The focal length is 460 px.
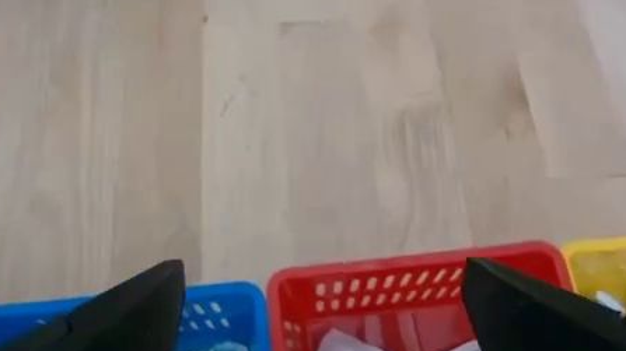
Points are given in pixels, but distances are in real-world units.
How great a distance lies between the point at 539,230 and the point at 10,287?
27.4cm

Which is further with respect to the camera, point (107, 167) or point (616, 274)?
point (107, 167)

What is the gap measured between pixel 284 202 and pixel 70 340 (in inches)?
7.14

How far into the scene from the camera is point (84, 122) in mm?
254

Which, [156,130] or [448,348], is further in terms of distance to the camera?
[156,130]

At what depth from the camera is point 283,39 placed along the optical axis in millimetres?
282

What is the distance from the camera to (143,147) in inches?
9.82

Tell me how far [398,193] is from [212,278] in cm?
10.8

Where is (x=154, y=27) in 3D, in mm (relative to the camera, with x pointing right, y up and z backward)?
(-100, 93, -281)

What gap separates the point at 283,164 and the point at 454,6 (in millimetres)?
152

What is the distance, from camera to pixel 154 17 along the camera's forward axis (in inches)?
11.19

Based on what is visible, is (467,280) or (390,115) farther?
(390,115)

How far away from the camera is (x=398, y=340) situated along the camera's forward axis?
214 millimetres

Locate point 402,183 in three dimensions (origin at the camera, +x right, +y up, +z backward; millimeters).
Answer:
(48, -5, -249)

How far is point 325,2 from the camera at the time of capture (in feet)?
0.967

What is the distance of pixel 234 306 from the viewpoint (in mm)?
179

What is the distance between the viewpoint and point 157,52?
274mm
